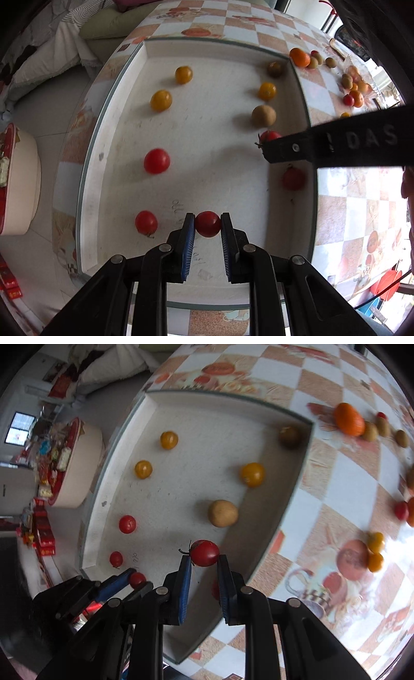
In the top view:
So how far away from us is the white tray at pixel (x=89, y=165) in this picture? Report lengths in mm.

116 mm

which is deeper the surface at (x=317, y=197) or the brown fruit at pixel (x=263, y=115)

the brown fruit at pixel (x=263, y=115)

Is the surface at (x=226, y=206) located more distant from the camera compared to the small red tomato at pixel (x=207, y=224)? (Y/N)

Y

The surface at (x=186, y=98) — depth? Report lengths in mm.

163 mm

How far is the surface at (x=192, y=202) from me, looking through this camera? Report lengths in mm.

140 mm

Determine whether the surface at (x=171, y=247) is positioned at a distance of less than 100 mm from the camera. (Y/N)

Y

